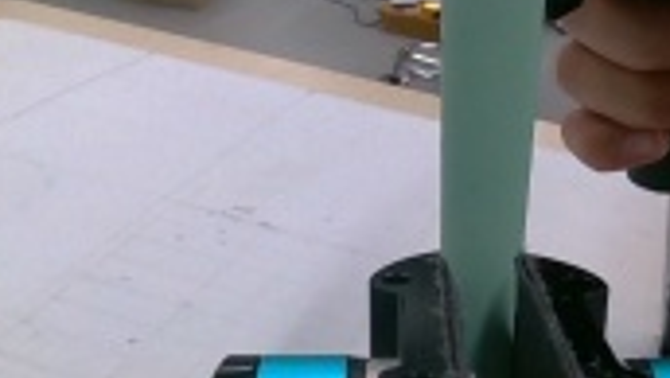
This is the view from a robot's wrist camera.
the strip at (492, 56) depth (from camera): 92 millimetres
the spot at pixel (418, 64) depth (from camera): 2415 millimetres
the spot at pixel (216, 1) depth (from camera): 3172 millimetres
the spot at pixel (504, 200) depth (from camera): 94 millimetres
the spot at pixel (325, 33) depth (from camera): 2954 millimetres
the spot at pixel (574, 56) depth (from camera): 231 millimetres
